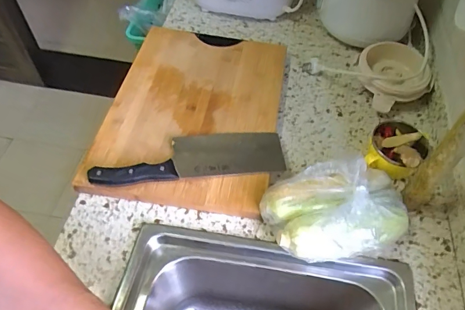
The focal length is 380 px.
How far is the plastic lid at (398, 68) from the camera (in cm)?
76.5
